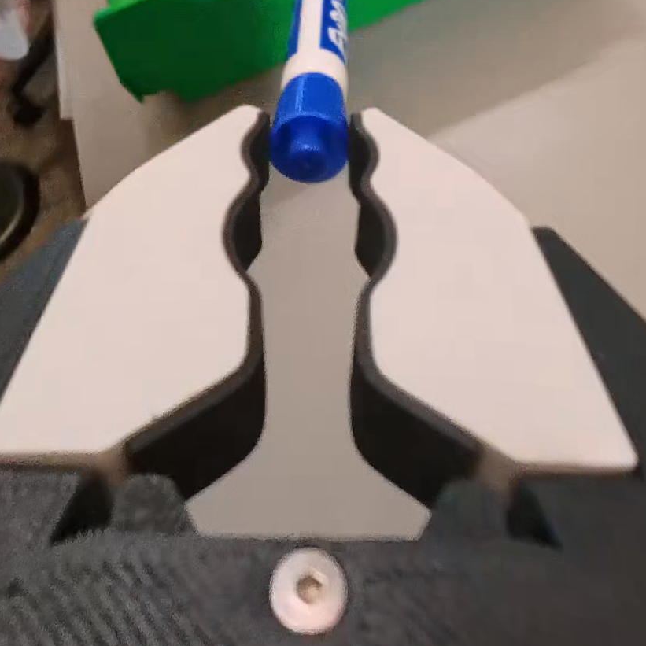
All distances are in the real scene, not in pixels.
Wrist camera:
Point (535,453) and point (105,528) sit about 45 mm from each other.
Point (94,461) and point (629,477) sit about 53 mm from each other.
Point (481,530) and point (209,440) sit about 30 mm from each other.
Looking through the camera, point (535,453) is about 71 mm away.
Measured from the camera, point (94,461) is 69 mm away.
